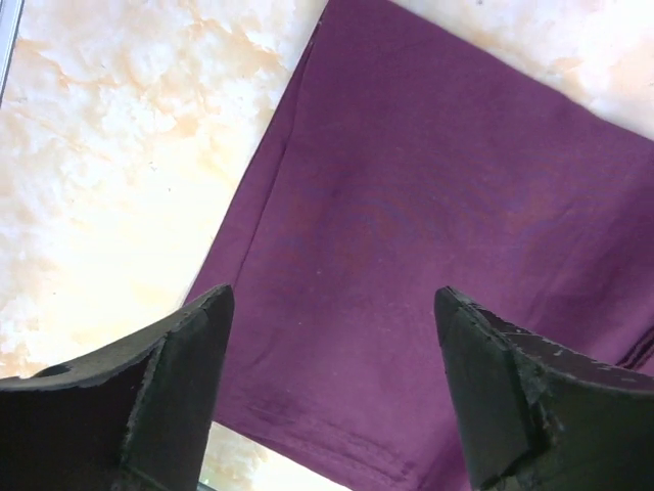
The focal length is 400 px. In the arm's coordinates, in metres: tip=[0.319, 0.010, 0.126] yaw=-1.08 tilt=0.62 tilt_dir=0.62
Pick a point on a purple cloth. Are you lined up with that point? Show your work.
Purple cloth: at (416, 168)
Where the gripper would land if lowered straight down: (352, 233)
Error right in the image ≈ 0.038 m
Error up in the image ≈ 0.041 m
Image right, in the arm's axes = (cos(yaw), sin(yaw)) = (cos(-1.08), sin(-1.08)) = (0.471, -0.882)
Image up, in the arm's axes = (-sin(yaw), cos(yaw)) = (0.882, 0.471)
Move = error right × image right + error up × image up = 0.038 × (0.471, -0.882) + 0.041 × (0.882, 0.471) = (0.054, -0.014) m
Goal = tip + move = (0.319, 0.010) + (0.054, -0.014) = (0.373, -0.004) m
Length of the move = √(0.054² + (-0.014)²) = 0.056 m
Lined up (within 0.02 m)? 0.056 ≥ 0.02, so no
